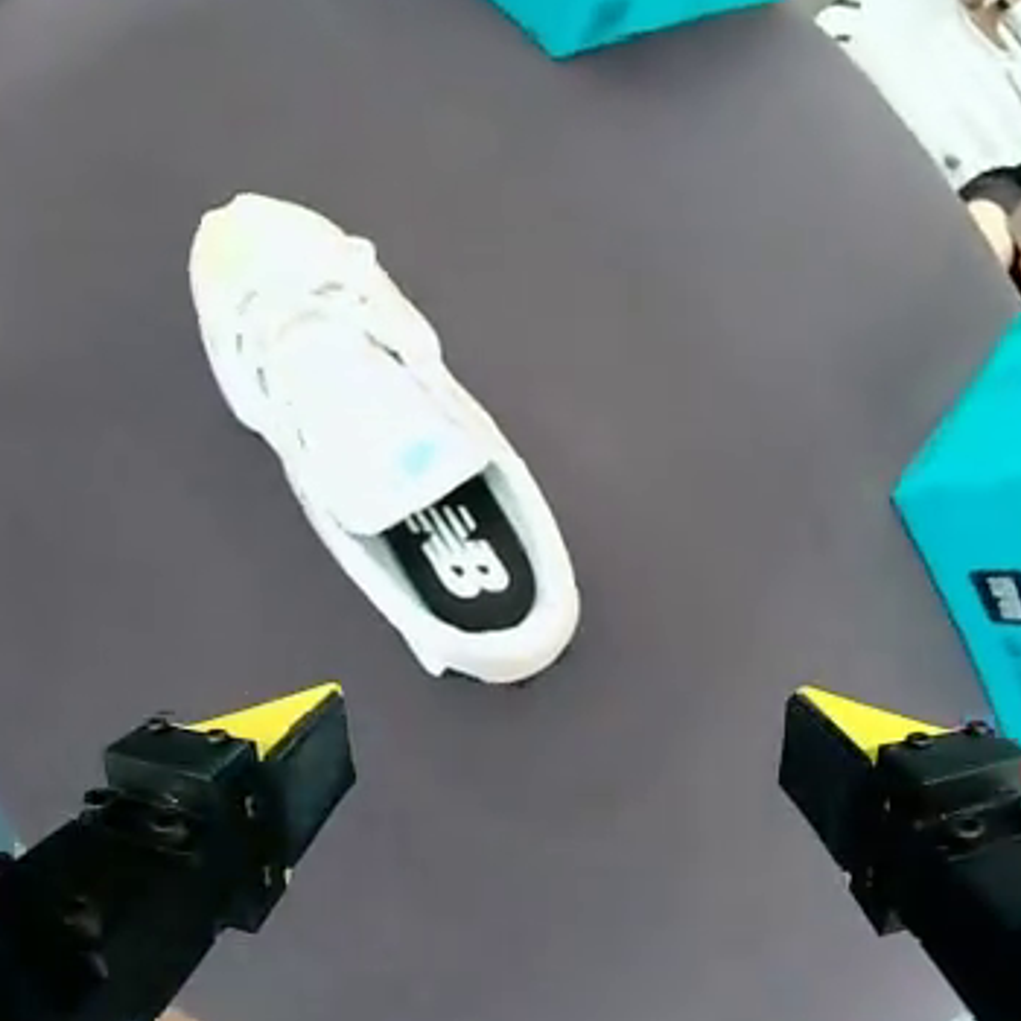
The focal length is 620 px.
Given the insole seen at [459, 552] and the white shoe tongue seen at [389, 450], the farther one from the lens is the insole.
Side to side, the width of the white shoe tongue seen at [389, 450] is about 0.062 meters.
